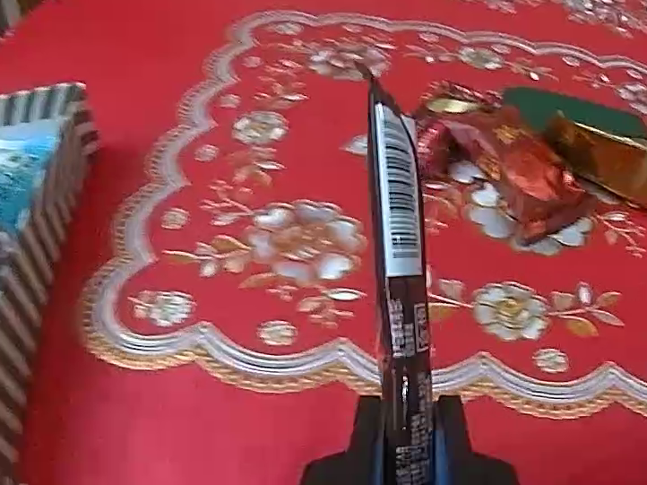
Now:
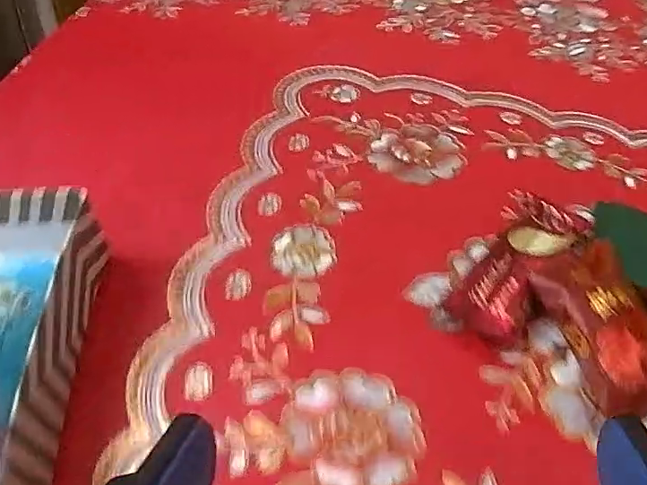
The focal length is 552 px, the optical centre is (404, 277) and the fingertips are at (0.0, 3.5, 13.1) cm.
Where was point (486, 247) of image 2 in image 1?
[410, 116]
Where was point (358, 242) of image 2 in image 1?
[304, 119]
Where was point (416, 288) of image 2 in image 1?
[353, 144]
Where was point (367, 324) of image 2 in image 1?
[314, 169]
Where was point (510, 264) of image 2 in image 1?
[430, 121]
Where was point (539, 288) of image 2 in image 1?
[454, 131]
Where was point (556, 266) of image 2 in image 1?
[468, 117]
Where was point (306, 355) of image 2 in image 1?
[264, 192]
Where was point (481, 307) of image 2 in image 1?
[407, 148]
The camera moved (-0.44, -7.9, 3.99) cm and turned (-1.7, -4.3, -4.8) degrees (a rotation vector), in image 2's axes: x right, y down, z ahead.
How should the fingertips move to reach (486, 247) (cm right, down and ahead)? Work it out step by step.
Same point in image 1: (410, 116)
Lens distortion: small
Without the rotation = (410, 116) rotated by (1.7, 4.3, 4.8) degrees = (466, 100)
Disparity in y = 100 - 247 = -147 px
Pixels from centre = 100 - 277 = -177 px
Depth = (focal length × move down - pixels from centre × move ahead) / disparity = (552 × (-7.9) - (-177) × 3.99) / (-147) = (-4360.8 - (-706.23)) / (-147) = -3654.57 / (-147) = 24.9 cm
Right of the camera = (x - centre x) × depth / focal length = (486 - 404) × 24.9 / 552 = 3.7 cm
Down from the camera = (y - centre y) × depth / focal length = (247 - 277) × 24.9 / 552 = -1.4 cm
From the fingertips = (right, down, depth) - fingertips = (3.7, -1.4, 24.9) - (0.0, 3.5, 13.1) = (3.7, -4.9, 11.8) cm
Between the fingers? no
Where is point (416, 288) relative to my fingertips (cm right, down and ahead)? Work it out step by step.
Same point in image 1: (353, 144)
Lens distortion: small
Without the rotation = (353, 144) rotated by (1.7, 4.3, 4.8) degrees = (406, 125)
Disparity in y = 125 - 288 = -163 px
Pixels from centre = 125 - 277 = -152 px
Depth = (focal length × move down - pixels from centre × move ahead) / disparity = (552 × (-7.9) - (-152) × 3.99) / (-163) = (-4360.8 - (-606.48)) / (-163) = -3754.32 / (-163) = 23.0 cm
Right of the camera = (x - centre x) × depth / focal length = (416 - 404) × 23.0 / 552 = 0.5 cm
Down from the camera = (y - centre y) × depth / focal length = (288 - 277) × 23.0 / 552 = 0.5 cm
From the fingertips = (right, down, depth) - fingertips = (0.5, 0.5, 23.0) - (0.0, 3.5, 13.1) = (0.5, -3.0, 9.9) cm
Between the fingers? no
